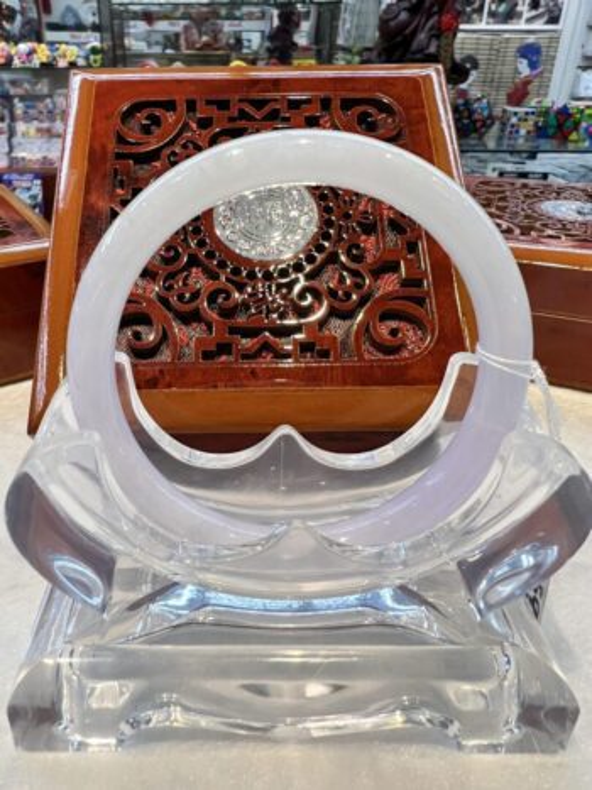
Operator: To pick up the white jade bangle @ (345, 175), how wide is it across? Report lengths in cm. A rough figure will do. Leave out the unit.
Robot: 7
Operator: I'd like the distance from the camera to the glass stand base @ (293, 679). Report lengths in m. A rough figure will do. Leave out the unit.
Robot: 0.17
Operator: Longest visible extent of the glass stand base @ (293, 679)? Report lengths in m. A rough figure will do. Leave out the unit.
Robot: 0.08
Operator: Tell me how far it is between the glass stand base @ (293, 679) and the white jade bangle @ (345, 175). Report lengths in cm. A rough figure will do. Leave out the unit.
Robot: 8
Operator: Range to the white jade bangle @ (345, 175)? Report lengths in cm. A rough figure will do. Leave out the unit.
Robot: 16
